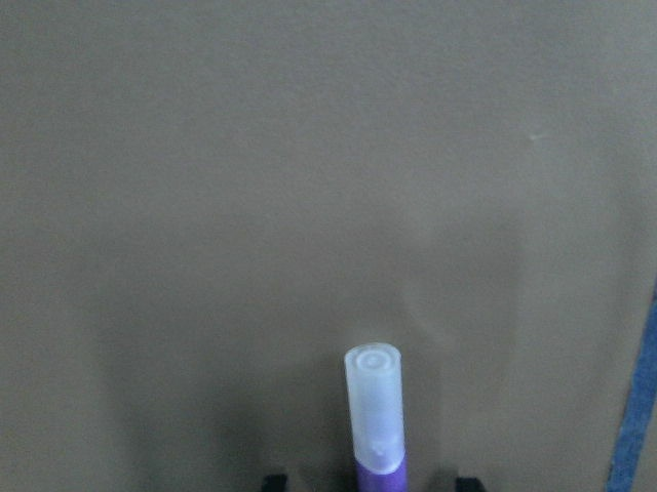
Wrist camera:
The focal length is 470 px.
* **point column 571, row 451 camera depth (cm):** 16
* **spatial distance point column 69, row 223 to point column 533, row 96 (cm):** 12
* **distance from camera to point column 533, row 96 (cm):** 12
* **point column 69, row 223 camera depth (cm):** 12
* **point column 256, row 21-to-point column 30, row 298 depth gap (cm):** 2
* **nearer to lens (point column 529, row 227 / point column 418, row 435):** point column 529, row 227
